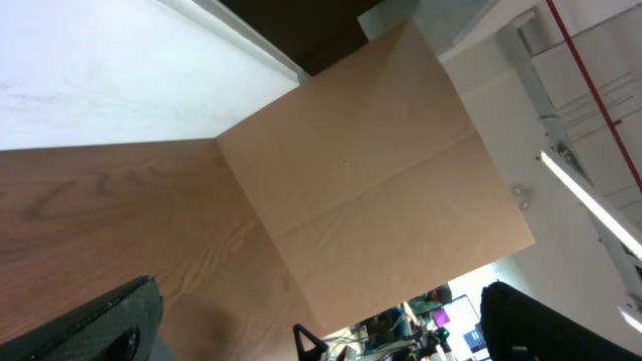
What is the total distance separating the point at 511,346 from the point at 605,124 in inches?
136.12

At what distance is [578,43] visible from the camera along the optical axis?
2677 mm

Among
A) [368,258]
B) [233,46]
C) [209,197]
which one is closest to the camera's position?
[233,46]

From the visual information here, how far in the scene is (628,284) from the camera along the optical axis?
3.231 metres

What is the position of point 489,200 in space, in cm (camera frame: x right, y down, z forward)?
(53.5, 6.4, 103.3)

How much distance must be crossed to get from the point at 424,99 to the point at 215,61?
0.661 meters

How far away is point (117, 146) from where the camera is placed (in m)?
0.706

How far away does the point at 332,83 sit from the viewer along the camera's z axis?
1.050 meters

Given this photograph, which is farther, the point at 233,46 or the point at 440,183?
the point at 440,183

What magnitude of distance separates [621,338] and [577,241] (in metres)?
1.158

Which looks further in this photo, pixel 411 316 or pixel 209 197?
pixel 411 316

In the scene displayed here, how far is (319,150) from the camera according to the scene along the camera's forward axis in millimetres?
1088

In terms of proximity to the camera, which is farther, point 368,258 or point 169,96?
point 368,258

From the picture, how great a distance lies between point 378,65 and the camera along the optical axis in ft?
3.343

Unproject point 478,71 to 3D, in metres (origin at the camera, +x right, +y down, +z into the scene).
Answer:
(1.563, -1.082, 3.226)

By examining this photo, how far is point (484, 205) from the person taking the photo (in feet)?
3.405

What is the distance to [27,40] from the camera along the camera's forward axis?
321 millimetres

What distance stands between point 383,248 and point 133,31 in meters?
0.935

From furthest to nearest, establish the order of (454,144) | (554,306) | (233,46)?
(554,306) → (454,144) → (233,46)

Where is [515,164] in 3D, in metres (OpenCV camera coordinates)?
(1.986, -0.166, 3.327)

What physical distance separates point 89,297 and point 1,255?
125 mm

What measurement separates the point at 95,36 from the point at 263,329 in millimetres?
745

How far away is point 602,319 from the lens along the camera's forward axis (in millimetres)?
3419
